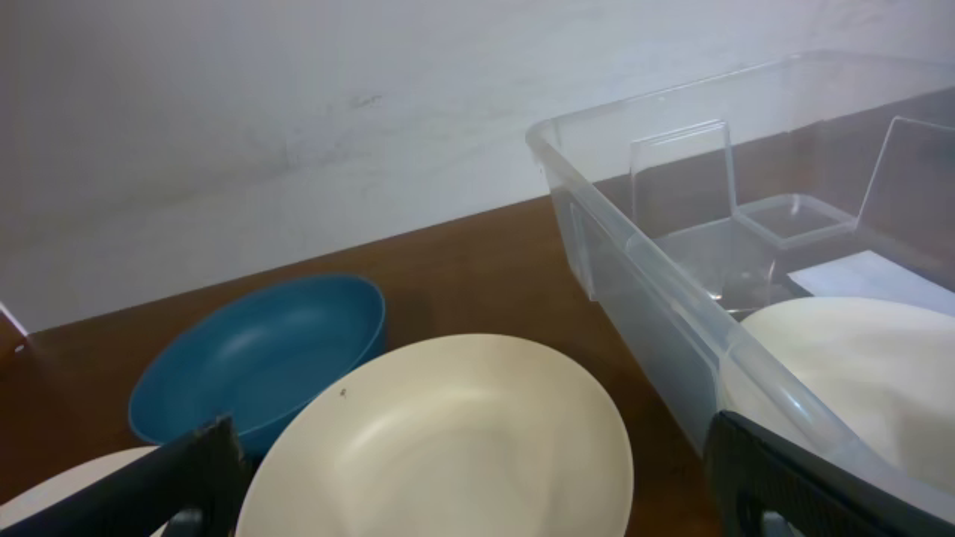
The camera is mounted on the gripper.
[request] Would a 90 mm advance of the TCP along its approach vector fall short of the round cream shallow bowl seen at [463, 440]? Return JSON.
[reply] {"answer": true}
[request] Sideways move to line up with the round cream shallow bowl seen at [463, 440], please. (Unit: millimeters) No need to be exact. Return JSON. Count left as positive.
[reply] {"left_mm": 10}
